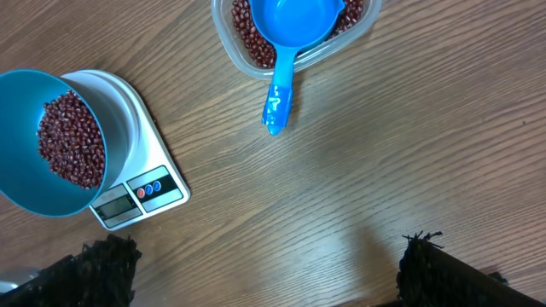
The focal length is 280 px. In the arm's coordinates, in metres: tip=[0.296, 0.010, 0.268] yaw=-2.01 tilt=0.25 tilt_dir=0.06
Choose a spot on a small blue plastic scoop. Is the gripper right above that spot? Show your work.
Small blue plastic scoop: at (294, 22)
Where the gripper would land: (297, 134)
Gap right in the image ≈ -0.004 m
Gap up in the image ≈ 0.128 m
Image right, in the arm's axes = (cos(yaw), sin(yaw)) = (cos(-2.01), sin(-2.01)) = (-0.425, -0.905)
Image up, in the arm's axes = (-sin(yaw), cos(yaw)) = (0.905, -0.425)
Move = gap right × image right + gap up × image up = -0.004 × (-0.425, -0.905) + 0.128 × (0.905, -0.425) = (0.118, -0.051) m
Target = tip + move = (0.296, 0.010) + (0.118, -0.051) = (0.414, -0.041) m
Distance to move = √(0.118² + (-0.051)²) = 0.129 m
Lined up (within 0.02 m)? 0.129 ≥ 0.02, so no
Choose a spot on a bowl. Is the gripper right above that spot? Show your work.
Bowl: at (38, 191)
Where the gripper would land: (297, 134)
Gap right in the image ≈ -0.320 m
Gap up in the image ≈ -0.067 m
Image right, in the arm's axes = (cos(yaw), sin(yaw)) = (cos(-2.01), sin(-2.01)) = (-0.425, -0.905)
Image up, in the arm's axes = (-sin(yaw), cos(yaw)) = (0.905, -0.425)
Move = gap right × image right + gap up × image up = -0.320 × (-0.425, -0.905) + (-0.067) × (0.905, -0.425) = (0.075, 0.318) m
Target = tip + move = (0.296, 0.010) + (0.075, 0.318) = (0.371, 0.328) m
Distance to move = √(0.075² + 0.318²) = 0.327 m
Lined up (within 0.02 m)? 0.327 ≥ 0.02, so no
